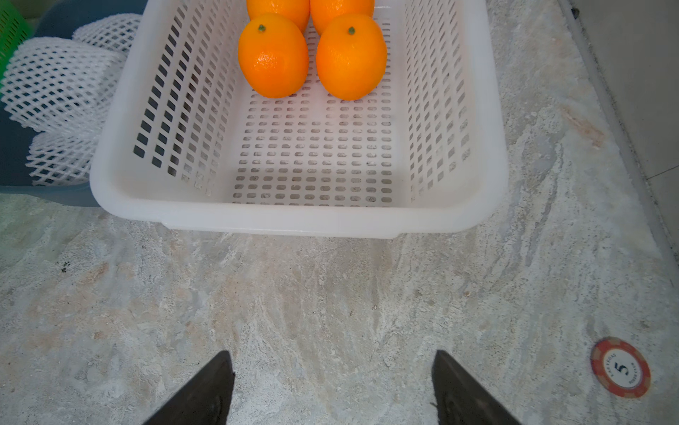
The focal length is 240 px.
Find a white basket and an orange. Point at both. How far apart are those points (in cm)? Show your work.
White basket: at (210, 157), depth: about 24.8 cm
Orange: at (272, 43), depth: about 23.9 cm
Difference in the image plane: about 12.3 cm
Depth difference = 24.8 - 23.9 = 0.9 cm
Straight-line distance = sqrt(difference in the image plane^2 + depth difference^2) = sqrt(12.3^2 + 0.9^2) = 12.3 cm
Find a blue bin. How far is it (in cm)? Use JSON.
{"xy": [71, 13], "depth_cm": 28.5}
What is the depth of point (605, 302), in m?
0.211
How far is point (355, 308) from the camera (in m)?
0.226
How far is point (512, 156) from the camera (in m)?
0.255
